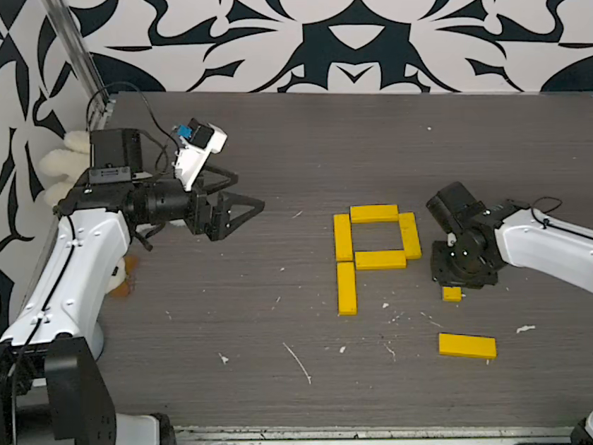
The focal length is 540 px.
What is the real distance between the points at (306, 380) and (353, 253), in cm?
22.8
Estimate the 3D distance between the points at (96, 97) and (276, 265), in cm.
62.5
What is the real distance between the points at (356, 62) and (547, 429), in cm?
78.3
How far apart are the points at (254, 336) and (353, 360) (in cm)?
16.9
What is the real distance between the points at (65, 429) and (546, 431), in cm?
69.7
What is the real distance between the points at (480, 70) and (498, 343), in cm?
61.6
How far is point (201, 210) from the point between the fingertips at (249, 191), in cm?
10.1
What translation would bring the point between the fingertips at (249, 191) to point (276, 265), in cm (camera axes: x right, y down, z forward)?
2.3, 14.5, 16.5
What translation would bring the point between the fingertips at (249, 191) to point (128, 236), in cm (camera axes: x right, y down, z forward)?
-10.7, 3.6, -19.4
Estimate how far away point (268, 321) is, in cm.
90.6
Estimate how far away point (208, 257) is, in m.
0.970
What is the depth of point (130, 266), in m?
0.951
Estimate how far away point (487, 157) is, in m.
1.149
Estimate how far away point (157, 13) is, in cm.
110.4
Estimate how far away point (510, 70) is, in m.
1.223
